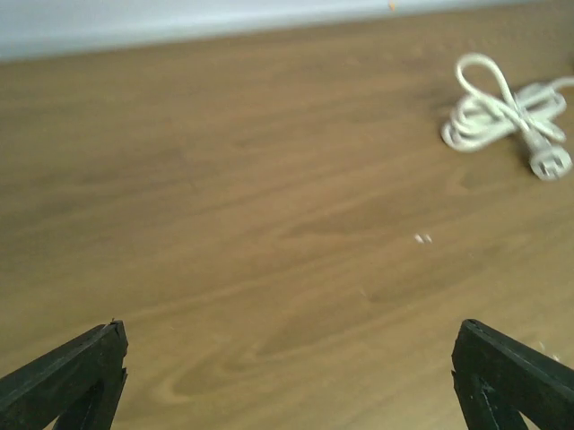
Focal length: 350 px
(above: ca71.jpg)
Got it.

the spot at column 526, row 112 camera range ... 14.5 inches
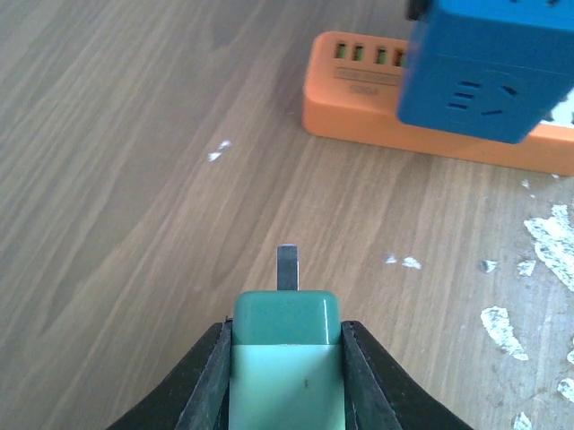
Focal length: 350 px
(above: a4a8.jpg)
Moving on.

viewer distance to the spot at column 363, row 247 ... 7.2 inches
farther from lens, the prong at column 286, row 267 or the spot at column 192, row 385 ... The prong at column 286, row 267
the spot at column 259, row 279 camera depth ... 7.1 inches
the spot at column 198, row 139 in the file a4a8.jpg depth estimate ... 8.3 inches
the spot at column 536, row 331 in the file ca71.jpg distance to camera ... 11.9 inches
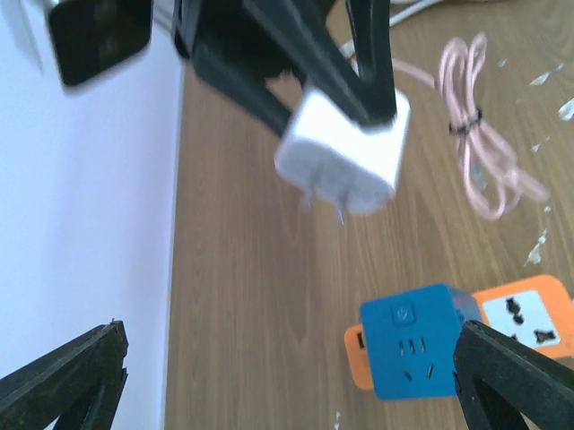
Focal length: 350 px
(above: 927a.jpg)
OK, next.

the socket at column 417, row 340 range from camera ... 8.0 inches
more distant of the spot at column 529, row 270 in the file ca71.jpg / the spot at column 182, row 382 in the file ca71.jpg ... The spot at column 529, row 270 in the file ca71.jpg
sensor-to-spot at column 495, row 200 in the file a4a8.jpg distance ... 7.5 inches
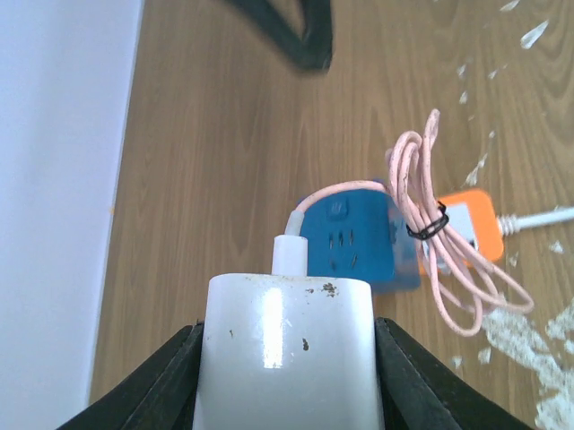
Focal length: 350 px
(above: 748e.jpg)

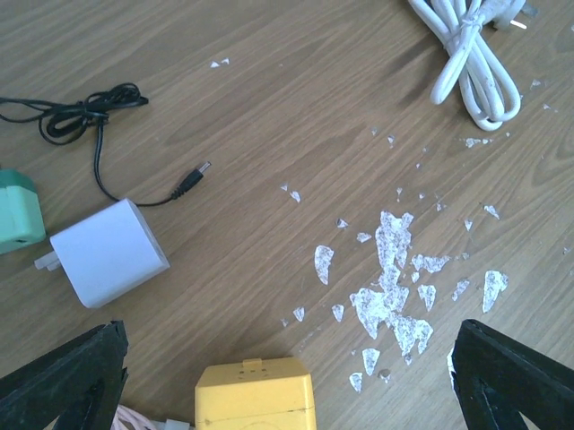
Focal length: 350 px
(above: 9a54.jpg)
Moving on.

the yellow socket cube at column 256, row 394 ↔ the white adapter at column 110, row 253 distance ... 4.6 inches
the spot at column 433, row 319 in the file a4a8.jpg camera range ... 6.7 inches
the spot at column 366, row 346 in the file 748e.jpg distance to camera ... 3.2 inches
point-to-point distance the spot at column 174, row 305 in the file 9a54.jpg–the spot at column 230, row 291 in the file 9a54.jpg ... 1.5 inches
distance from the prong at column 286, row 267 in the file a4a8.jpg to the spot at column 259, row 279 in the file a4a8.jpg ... 3.1 inches
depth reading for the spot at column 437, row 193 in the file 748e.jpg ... 10.7 inches
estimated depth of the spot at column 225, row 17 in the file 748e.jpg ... 17.9 inches
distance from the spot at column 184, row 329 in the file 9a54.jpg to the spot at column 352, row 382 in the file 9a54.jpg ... 4.6 inches
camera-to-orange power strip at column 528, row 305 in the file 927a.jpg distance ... 8.7 inches
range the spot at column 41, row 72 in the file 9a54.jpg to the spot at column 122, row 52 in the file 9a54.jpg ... 2.3 inches
